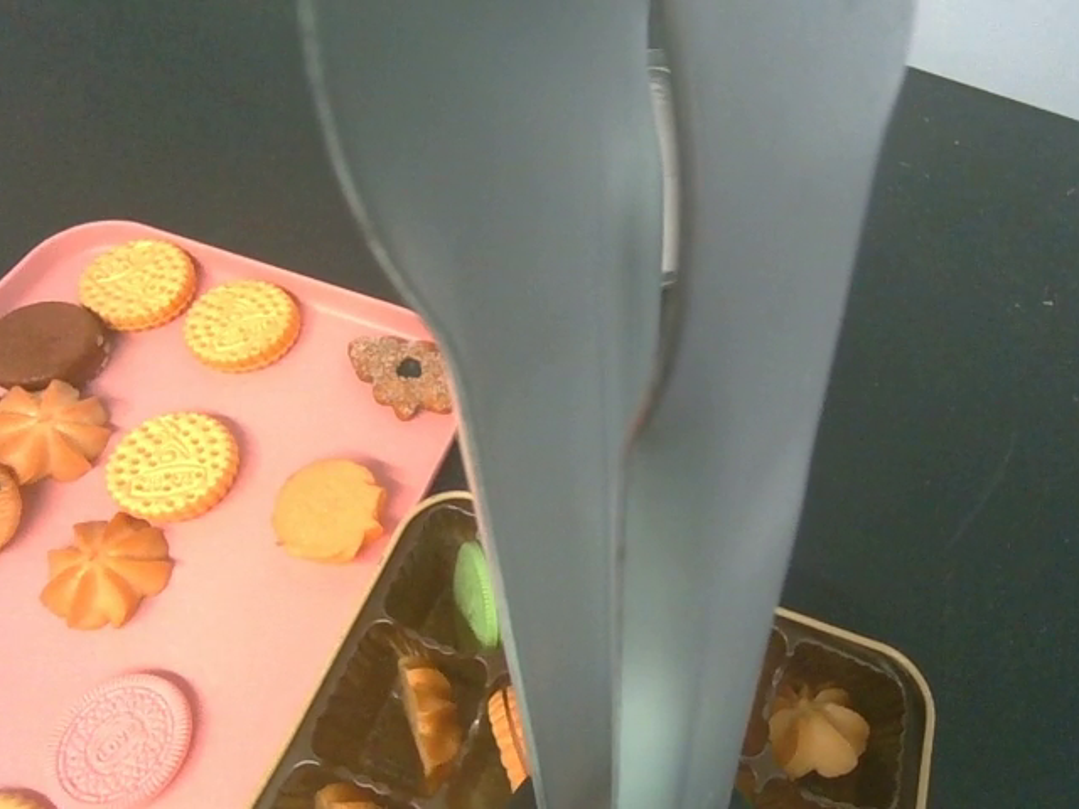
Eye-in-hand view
what is distance of the orange cookie at (174, 459) to the camera
A) 0.409 m
B) 0.288 m
Answer: B
Please tell me the depth of the pink tray at (243, 627) as seen from the camera.
A) 0.152 m
B) 0.267 m
Answer: B
Please work out how wide the orange cookie at (174, 459) is.
A) 0.028 m
B) 0.016 m
C) 0.049 m
Answer: C
